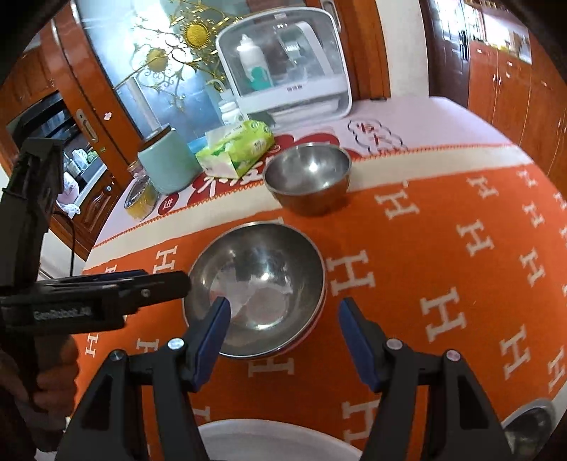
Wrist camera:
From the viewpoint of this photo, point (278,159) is 28 centimeters away.
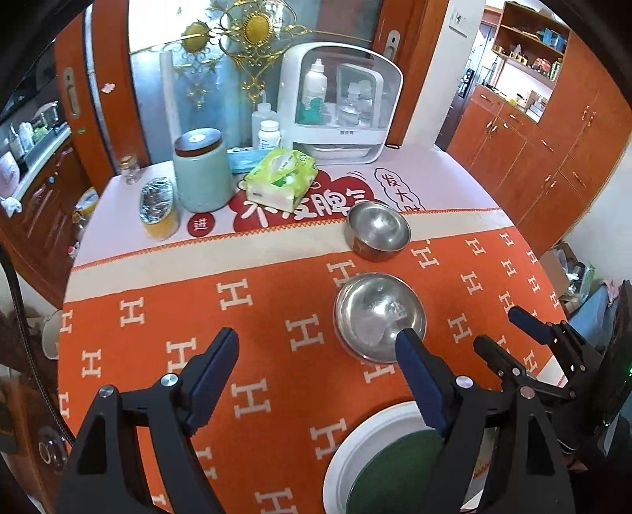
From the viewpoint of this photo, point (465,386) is 7 centimeters away.
